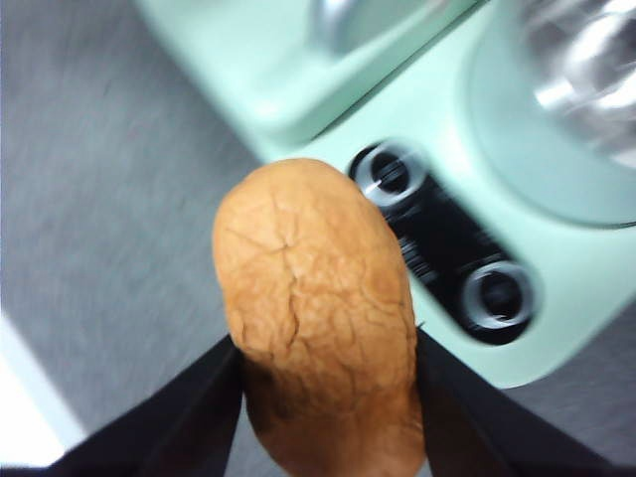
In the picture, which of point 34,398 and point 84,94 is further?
point 84,94

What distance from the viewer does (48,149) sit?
34.7cm

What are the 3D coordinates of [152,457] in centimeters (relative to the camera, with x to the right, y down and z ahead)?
(-2.7, 3.4, 6.9)

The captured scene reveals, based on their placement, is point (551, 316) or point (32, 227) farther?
point (32, 227)

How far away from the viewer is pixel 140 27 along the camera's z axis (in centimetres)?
36.2

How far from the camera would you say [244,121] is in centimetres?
25.1

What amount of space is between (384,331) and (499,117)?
0.510 feet

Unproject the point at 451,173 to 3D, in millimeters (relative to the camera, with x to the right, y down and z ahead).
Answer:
(74, -37, 263)

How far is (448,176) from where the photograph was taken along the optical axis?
0.263m

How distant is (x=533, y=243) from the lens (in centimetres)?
25.2

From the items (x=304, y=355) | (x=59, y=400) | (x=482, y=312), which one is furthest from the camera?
(x=59, y=400)

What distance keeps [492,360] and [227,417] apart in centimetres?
18.2

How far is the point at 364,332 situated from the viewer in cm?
10.2

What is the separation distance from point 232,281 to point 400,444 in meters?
0.056

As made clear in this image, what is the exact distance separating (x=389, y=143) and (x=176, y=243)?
172 mm

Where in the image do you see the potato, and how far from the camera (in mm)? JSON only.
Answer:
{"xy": [318, 308], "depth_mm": 104}

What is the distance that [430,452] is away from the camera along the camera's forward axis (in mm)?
101

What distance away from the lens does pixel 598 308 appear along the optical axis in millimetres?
244
